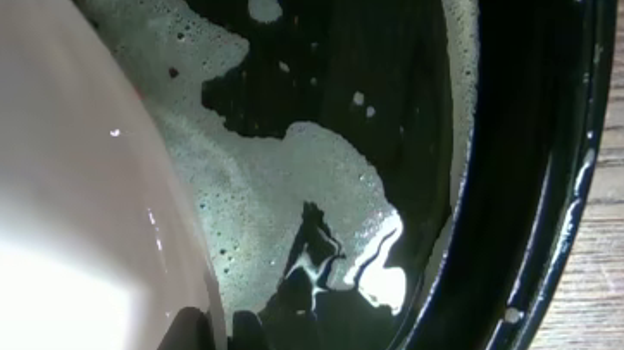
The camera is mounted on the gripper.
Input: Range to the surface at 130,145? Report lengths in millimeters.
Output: The surface at 130,145 sits about 107 millimeters away.
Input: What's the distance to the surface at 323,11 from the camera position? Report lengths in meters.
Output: About 0.106 meters from the camera.
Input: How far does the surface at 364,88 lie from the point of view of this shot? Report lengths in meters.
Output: Approximately 0.116 meters.
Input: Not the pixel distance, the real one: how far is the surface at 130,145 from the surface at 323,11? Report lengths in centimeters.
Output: It comes to 4.6 centimeters.
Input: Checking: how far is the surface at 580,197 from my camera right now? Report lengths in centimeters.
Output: Roughly 11.7 centimeters from the viewpoint.
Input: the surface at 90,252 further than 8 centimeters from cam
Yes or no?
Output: Yes
